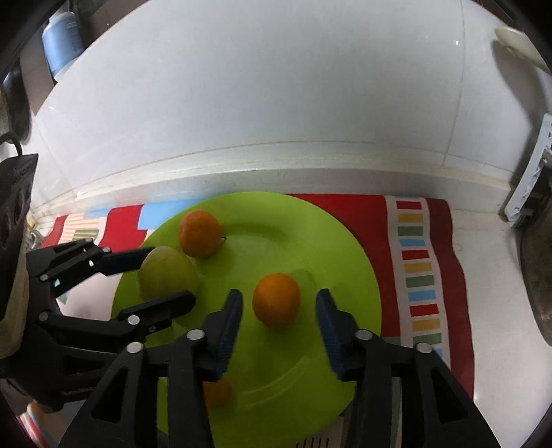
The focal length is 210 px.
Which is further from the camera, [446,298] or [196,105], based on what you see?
[196,105]

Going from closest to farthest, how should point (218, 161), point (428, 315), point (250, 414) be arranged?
1. point (250, 414)
2. point (428, 315)
3. point (218, 161)

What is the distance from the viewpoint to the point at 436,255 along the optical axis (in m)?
0.152

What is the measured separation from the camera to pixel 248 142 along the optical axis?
19.1 cm

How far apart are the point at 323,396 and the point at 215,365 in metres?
0.072

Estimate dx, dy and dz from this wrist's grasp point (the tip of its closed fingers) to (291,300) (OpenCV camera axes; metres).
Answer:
(0.007, 0.002, -0.004)

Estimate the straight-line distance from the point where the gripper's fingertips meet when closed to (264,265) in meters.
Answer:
0.045

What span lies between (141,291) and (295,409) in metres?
0.131

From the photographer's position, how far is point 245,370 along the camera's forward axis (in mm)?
121

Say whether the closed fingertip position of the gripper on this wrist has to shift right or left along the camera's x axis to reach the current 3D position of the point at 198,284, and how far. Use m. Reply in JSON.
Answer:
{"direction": "left", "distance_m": 0.063}

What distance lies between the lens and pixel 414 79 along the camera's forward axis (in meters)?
0.112

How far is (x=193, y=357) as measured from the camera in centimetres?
6.5

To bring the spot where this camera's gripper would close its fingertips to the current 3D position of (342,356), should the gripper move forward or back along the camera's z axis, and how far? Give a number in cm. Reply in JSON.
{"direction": "back", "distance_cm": 5.9}

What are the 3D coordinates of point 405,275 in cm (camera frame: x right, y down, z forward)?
(10.3, 3.1, 15.0)

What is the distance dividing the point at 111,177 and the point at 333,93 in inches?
12.28

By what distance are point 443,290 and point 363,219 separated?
9.7 cm

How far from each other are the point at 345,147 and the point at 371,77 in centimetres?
7.4

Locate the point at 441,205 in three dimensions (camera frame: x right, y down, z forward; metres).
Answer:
(0.160, -0.031, 0.163)

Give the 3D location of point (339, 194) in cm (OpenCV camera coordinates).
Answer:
(5.8, -4.1, 19.6)

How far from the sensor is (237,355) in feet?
0.424

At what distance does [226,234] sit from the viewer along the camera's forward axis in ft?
0.633

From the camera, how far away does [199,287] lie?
0.166 m

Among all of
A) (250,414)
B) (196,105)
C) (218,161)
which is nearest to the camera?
(250,414)

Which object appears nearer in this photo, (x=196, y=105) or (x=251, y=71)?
(x=251, y=71)

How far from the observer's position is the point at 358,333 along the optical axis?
77 millimetres

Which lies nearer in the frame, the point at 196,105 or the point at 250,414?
the point at 250,414

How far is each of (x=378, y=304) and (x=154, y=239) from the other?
20.6 cm
